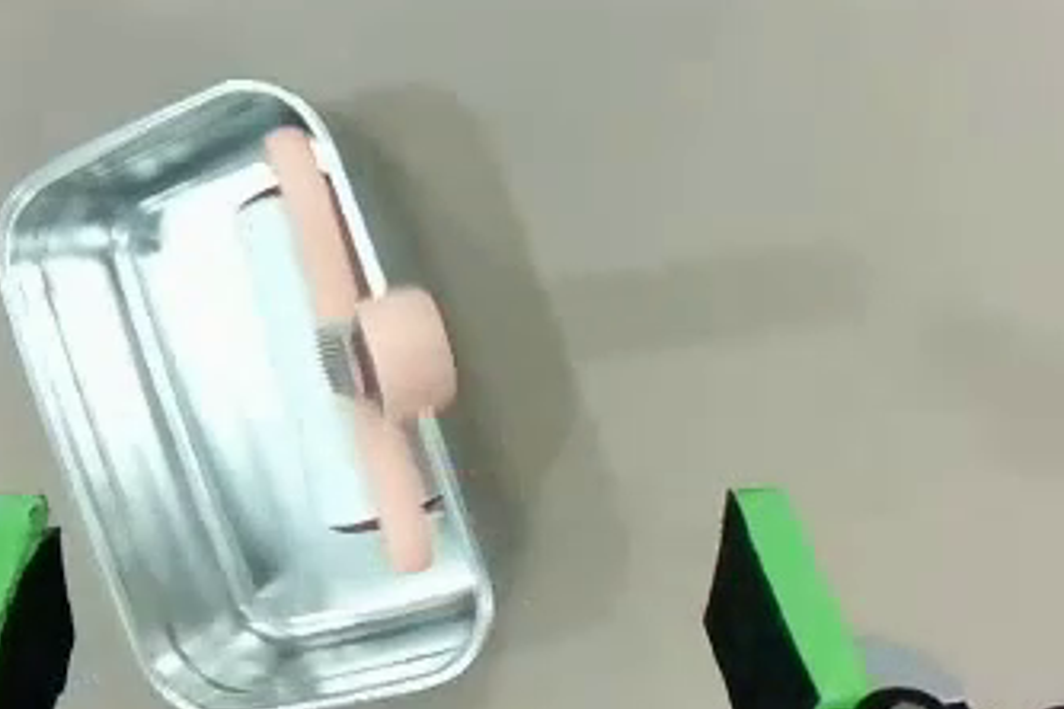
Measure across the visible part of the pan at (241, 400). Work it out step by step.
Actual span ≈ 18.8 cm
Edges: (131, 122), (344, 704)
Apparent span = sqrt((344 - 131)^2 + (704 - 122)^2) = 620 px
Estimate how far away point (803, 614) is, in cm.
10.6
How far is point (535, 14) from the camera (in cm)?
35.5
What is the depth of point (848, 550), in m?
0.326
